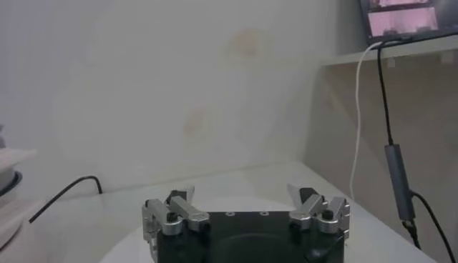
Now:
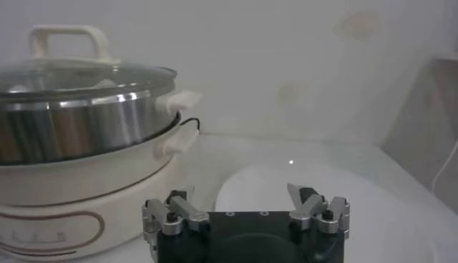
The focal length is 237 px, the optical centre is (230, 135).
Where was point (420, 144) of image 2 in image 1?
[336, 148]
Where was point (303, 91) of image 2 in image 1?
[208, 120]
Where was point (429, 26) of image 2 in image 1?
[306, 38]
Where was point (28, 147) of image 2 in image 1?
out of view
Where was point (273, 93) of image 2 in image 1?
[175, 129]
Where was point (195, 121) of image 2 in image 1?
[91, 181]
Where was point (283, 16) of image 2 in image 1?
[165, 46]
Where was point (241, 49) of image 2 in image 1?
[127, 88]
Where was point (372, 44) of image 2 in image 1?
[262, 61]
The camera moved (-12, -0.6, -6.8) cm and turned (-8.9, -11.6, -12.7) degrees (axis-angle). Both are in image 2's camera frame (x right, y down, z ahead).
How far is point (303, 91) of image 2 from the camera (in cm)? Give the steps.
Same point in image 1: (208, 120)
Lens distortion: small
Corrected for the turn = (208, 120) rotated by (8.9, 11.6, 12.7) degrees = (264, 83)
Parallax in x = 264 − 303 = -39 px
Pixels from centre = 264 − 230 = 34 px
Depth = (focal length × move right − pixels from centre × move ahead) / parallax = (237 × (-12) − 34 × (-6.8)) / (-39) = (-2844 − (-231.2)) / (-39) = -2612.8 / (-39) = 67.0 cm
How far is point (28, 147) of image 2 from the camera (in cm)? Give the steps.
Same point in image 1: out of view, so can't triangulate
Depth by eye ≈ 22.9 cm
